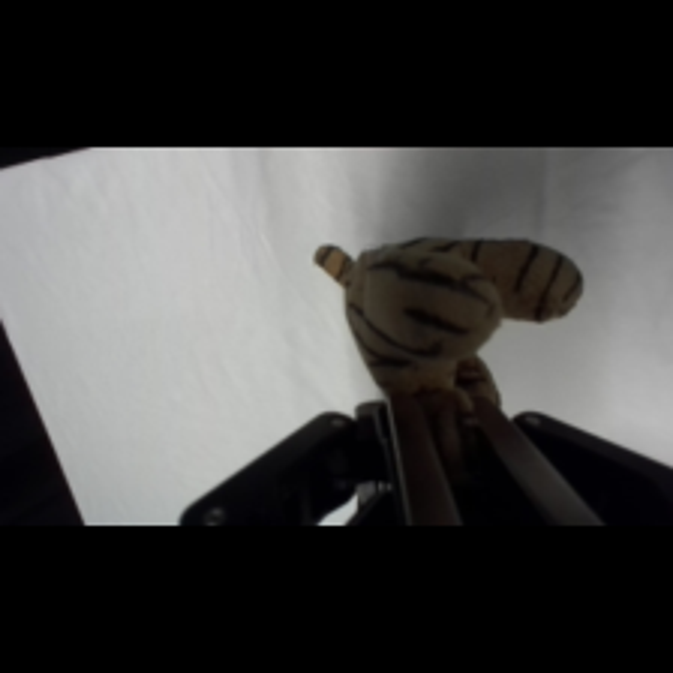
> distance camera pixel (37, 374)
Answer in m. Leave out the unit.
0.408
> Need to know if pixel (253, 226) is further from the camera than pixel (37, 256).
No
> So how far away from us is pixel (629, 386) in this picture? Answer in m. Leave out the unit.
0.258
